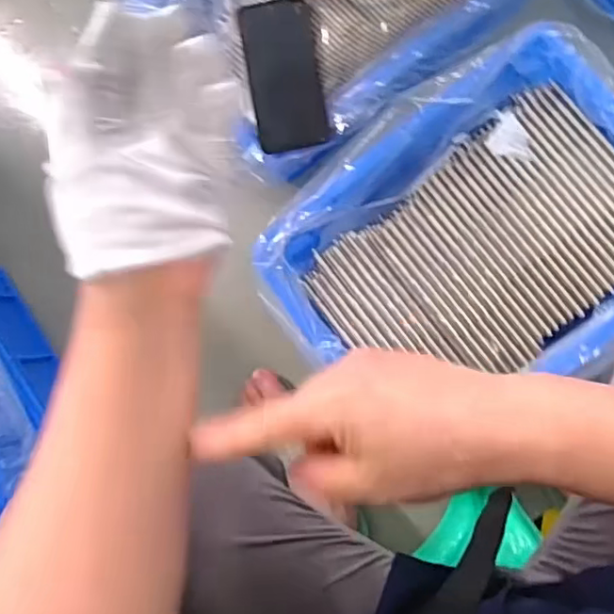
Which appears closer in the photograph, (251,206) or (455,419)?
(455,419)

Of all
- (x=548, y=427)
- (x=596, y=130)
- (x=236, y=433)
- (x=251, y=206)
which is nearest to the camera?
(x=548, y=427)

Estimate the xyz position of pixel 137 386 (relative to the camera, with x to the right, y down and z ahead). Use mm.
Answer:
(-74, 34, 275)

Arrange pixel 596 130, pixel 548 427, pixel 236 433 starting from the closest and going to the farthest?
pixel 548 427
pixel 236 433
pixel 596 130

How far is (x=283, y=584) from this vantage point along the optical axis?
0.37 meters

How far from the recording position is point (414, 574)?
1.246ft

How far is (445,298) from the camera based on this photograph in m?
0.63

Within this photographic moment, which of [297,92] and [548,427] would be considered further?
[297,92]

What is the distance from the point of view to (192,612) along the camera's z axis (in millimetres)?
338

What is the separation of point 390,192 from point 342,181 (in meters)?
0.07

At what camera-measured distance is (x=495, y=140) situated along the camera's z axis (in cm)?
58.7

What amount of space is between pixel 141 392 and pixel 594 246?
514 millimetres

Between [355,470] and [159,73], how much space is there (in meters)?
0.22

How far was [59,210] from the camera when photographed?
26.6 centimetres

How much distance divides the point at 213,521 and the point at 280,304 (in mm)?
292

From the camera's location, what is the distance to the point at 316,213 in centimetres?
60.5

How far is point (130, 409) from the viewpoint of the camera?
10.74 inches

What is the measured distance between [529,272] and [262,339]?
1.150 feet

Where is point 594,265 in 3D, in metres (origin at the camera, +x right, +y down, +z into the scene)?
(0.311, -0.046, 0.601)

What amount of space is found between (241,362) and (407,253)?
265 mm

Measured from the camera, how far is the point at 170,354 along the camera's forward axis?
0.29 m

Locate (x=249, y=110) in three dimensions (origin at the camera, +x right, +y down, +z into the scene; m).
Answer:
(-0.062, -0.215, 0.627)
